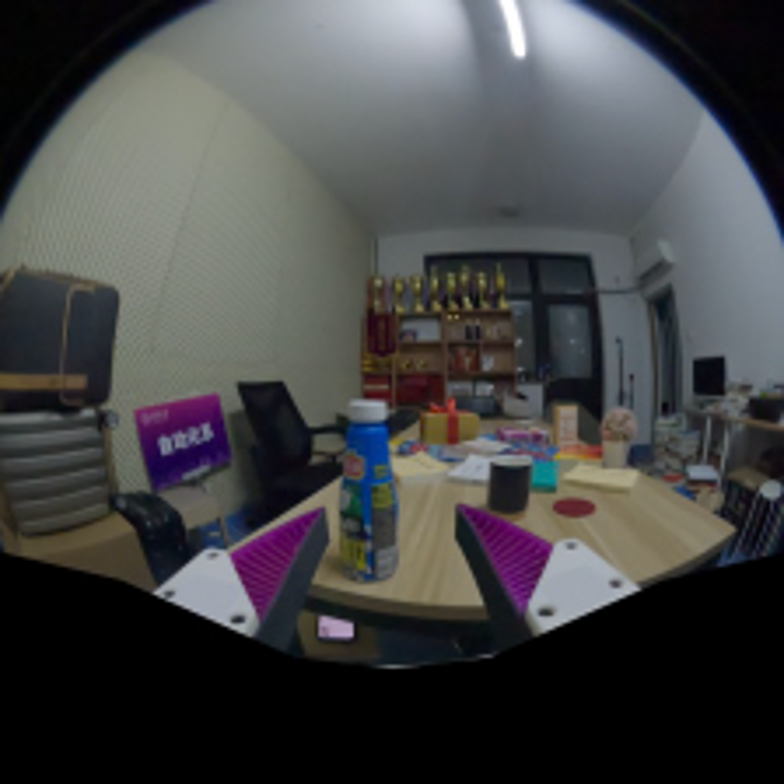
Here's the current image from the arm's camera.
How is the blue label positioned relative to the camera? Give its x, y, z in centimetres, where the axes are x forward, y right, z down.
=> (32.2, -3.1, 11.1)
